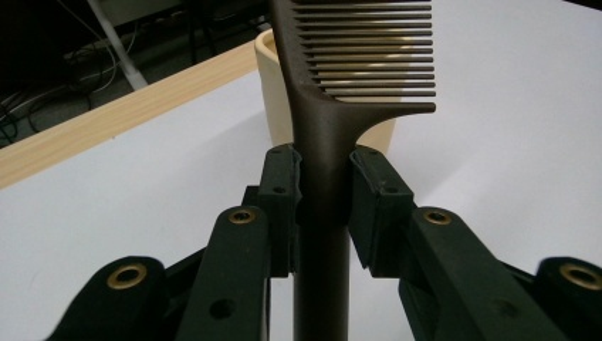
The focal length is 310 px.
(1) Checking: how far is the surface at (557, 164) from my camera right now, in cm? Answer in JSON.
Solution: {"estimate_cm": 25.8}
(2) Checking: how far is the surface at (340, 267) from my camera right now, in cm? Answer in JSON.
Solution: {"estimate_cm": 10.0}
(3) Checking: how far is the surface at (503, 121) from my camera right now, in cm? Answer in JSON.
Solution: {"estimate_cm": 29.2}
(4) Checking: how far is the surface at (56, 149) from my camera right now, in cm? Answer in JSON.
Solution: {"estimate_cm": 33.7}
